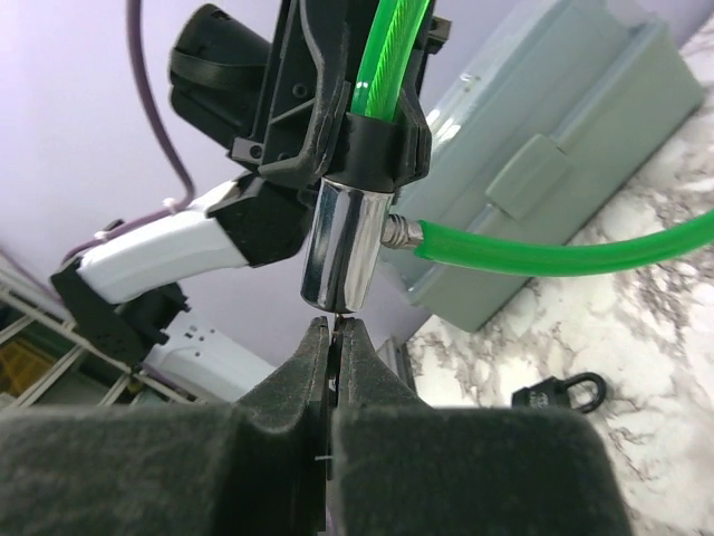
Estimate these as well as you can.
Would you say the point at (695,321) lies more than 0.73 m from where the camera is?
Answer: no
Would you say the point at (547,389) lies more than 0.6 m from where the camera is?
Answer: no
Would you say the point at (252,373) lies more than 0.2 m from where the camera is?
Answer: yes
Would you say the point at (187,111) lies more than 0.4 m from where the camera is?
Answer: no
